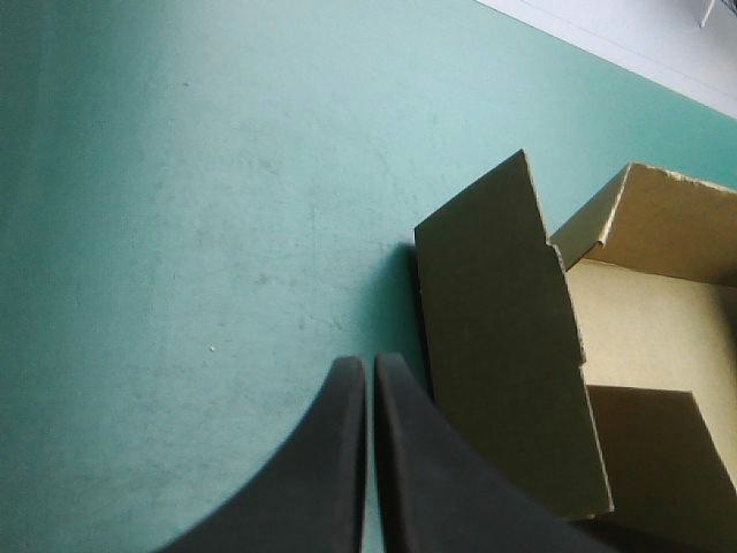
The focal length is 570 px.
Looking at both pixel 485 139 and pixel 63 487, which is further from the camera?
pixel 485 139

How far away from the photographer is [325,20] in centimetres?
45.1

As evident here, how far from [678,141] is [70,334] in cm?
64.3

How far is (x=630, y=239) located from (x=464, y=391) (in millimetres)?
197

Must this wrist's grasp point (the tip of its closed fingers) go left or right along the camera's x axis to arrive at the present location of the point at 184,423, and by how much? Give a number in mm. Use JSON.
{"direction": "left", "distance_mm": 82}

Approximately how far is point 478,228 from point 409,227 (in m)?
0.08

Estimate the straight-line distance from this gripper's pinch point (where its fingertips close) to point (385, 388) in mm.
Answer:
22

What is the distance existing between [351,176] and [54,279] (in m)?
0.19

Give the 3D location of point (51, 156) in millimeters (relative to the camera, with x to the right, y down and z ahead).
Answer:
(-157, -47, 289)

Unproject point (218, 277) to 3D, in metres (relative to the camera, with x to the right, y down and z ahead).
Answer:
(-0.077, 0.015, 0.300)

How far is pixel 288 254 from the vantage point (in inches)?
12.91

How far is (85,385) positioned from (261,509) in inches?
8.35

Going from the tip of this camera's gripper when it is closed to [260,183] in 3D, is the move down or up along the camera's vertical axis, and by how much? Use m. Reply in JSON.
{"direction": "up", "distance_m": 0.071}

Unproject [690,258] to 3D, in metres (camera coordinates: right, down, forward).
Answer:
(0.253, 0.008, 0.447)

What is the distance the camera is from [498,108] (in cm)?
50.7

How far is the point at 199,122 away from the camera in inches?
13.53

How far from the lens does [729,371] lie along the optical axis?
457 millimetres

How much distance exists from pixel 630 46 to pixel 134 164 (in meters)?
2.42

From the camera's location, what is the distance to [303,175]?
362 millimetres

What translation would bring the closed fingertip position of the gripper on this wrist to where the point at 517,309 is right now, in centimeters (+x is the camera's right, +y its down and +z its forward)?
(7.2, -0.2, 15.3)

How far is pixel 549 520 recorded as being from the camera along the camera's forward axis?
0.06 m

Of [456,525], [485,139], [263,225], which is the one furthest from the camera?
[485,139]

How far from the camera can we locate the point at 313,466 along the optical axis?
0.252 ft

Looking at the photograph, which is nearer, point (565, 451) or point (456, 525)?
point (456, 525)

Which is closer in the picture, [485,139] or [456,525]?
[456,525]

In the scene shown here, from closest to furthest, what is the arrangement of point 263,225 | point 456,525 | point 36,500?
point 456,525 < point 36,500 < point 263,225

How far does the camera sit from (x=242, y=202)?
0.33 meters
